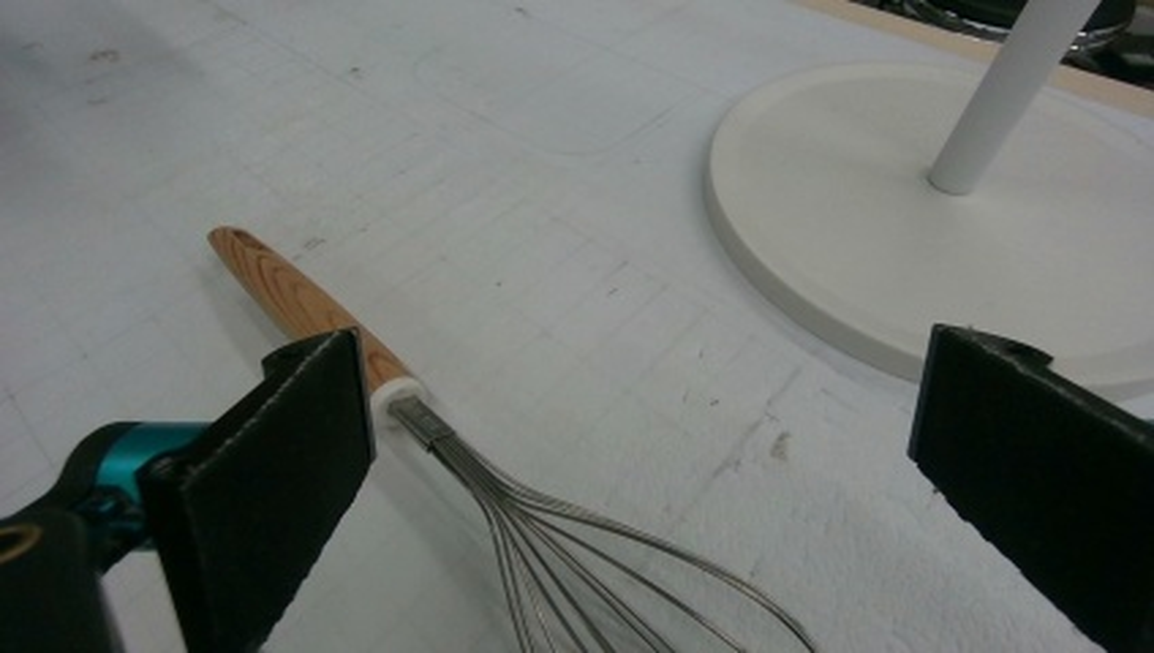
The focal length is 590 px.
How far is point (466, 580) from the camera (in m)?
0.160
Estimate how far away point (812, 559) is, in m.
0.163
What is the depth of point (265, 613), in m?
0.065
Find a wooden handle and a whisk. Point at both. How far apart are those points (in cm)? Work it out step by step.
Wooden handle: at (295, 300), depth ≈ 20.1 cm
Whisk: at (586, 605), depth ≈ 15.6 cm
Gap in the image plane ≈ 12.8 cm
Depth gap = 20.1 - 15.6 = 4.5 cm
Straight-line distance = √(gap in the image plane² + depth gap²) = √(12.8² + 4.5²) = 13.6 cm
